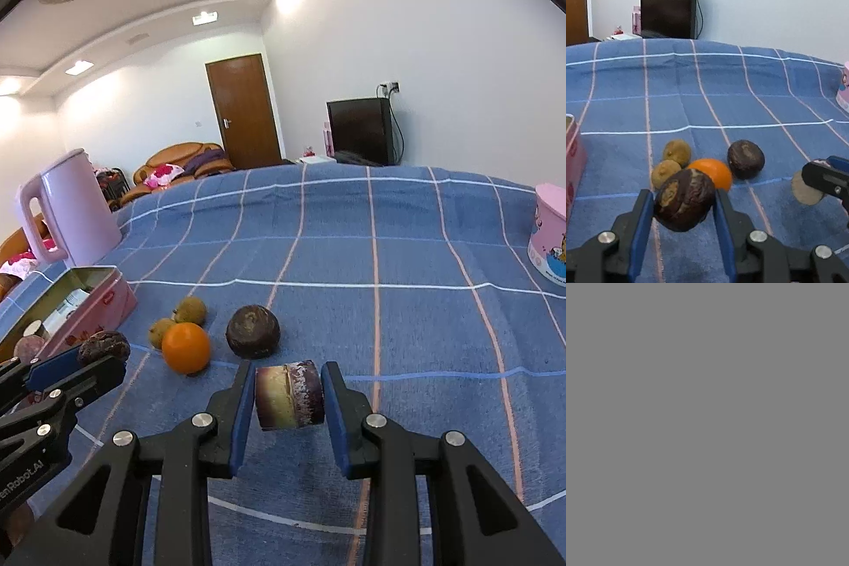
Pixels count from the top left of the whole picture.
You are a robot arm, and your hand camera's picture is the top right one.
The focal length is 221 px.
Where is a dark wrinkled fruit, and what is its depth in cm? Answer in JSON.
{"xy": [683, 198], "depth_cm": 10.5}
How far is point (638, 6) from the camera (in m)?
1.96
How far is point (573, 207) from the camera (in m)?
0.17
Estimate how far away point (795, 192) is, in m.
0.16
